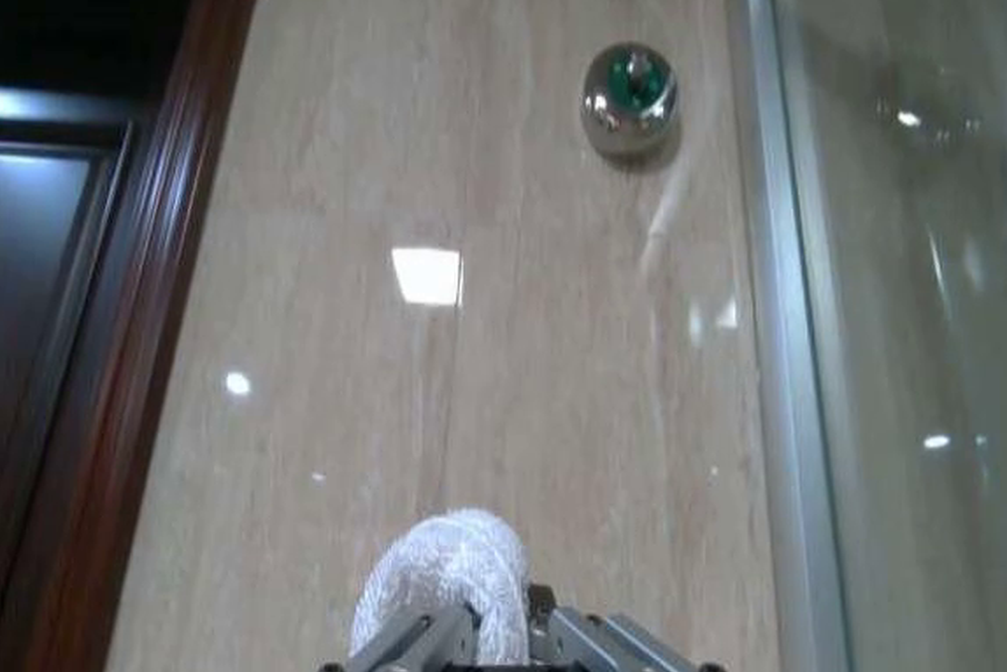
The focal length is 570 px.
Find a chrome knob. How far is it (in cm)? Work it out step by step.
Position in the image: (630, 99)
Endpoints: (581, 101), (676, 101)
Size in pixels = 676 - 581 = 95 px
Actual size ≈ 8.4 cm
Depth = focal length × actual size / size in pixels = 570 × 8.4 / 95 = 50.4 cm
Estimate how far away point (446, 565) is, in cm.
18.6
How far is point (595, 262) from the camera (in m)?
0.495
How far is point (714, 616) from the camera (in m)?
0.409
